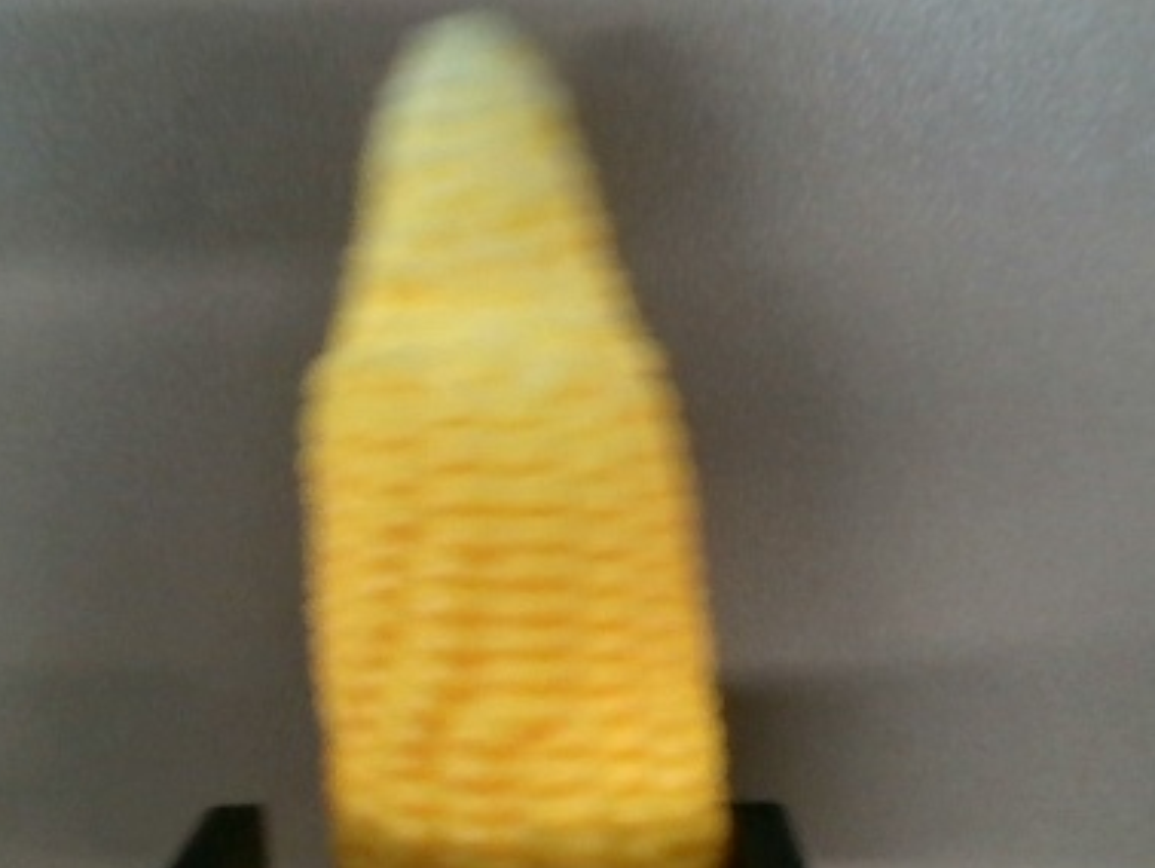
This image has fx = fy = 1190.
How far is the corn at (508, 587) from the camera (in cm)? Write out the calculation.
Actual span ≈ 4.3 cm
Opposite edges: (310, 606), (700, 570)
Apparent span = sqrt((700 - 310)^2 + (606 - 570)^2) = 392 px
Distance = focal length * actual span / apparent span = 1190 * 4.3 / 392 = 13.1 cm
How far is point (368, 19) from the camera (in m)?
0.134
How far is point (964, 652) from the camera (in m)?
0.155
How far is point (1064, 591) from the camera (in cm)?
15.2
